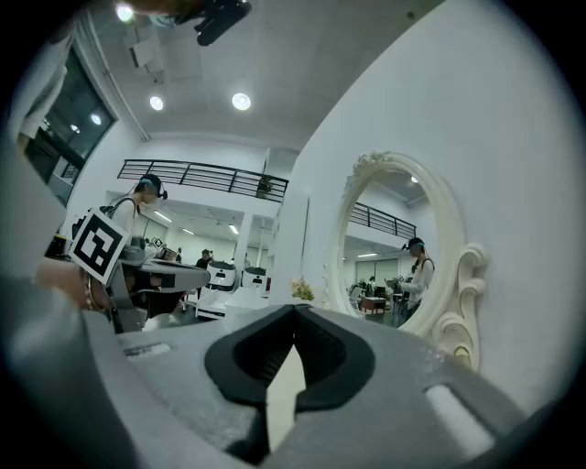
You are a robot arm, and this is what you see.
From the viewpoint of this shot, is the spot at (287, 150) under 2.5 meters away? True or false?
false
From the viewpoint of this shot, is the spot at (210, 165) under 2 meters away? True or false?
false
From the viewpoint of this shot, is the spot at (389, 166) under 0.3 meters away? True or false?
false
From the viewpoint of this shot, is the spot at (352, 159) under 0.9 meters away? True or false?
true
